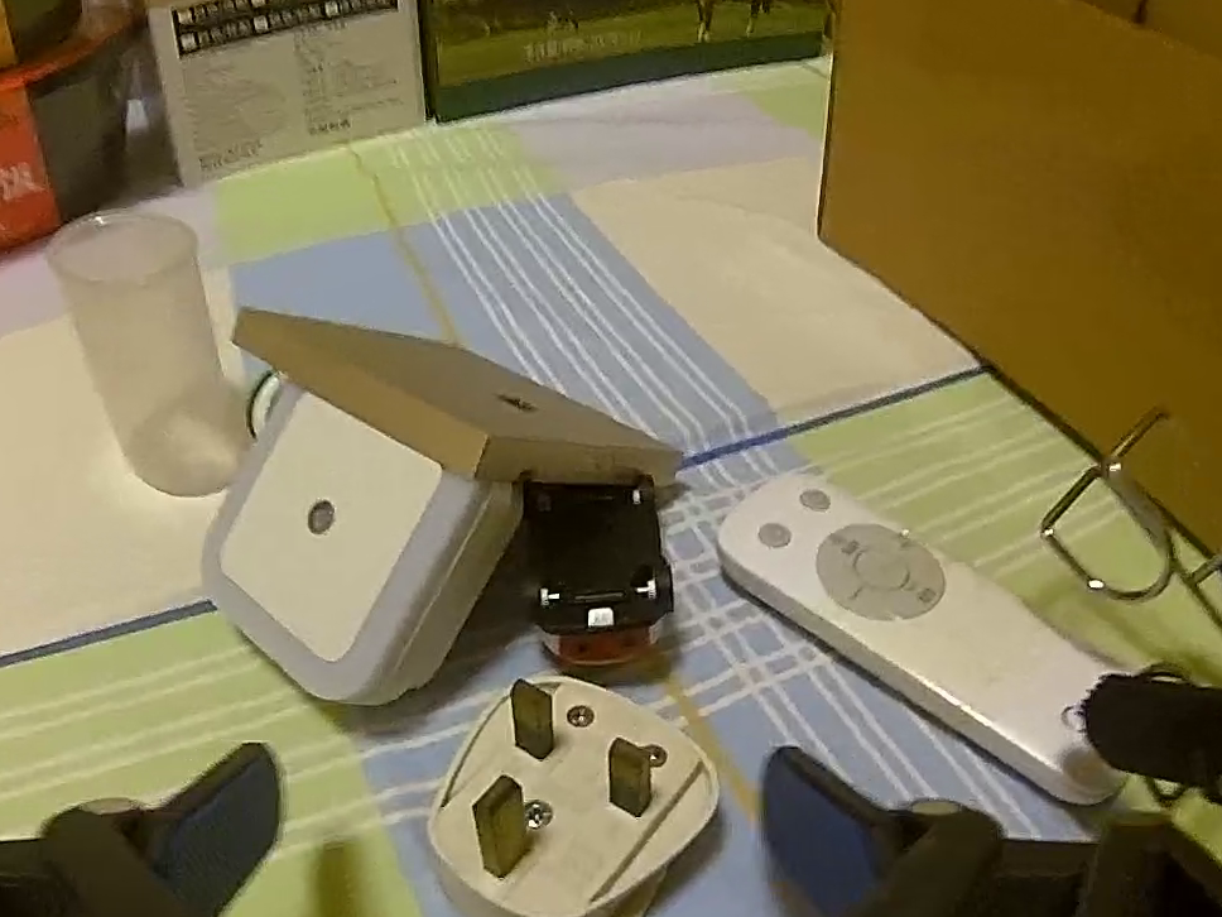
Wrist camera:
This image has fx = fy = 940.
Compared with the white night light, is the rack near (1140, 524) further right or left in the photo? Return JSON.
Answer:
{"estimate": "right"}
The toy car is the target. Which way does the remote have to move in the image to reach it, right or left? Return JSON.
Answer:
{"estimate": "left"}
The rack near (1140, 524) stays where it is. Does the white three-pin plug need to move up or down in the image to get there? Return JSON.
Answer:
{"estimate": "up"}
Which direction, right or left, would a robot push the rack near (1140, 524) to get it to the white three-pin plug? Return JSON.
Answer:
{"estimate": "left"}
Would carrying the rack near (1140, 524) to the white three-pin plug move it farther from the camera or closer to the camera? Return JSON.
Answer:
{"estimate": "closer"}
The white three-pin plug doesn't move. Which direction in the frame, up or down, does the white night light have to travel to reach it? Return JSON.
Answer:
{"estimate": "down"}
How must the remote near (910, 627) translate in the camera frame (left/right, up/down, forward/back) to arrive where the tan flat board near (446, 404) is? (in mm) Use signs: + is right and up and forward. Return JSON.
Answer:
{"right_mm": -104, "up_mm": 49, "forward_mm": 0}
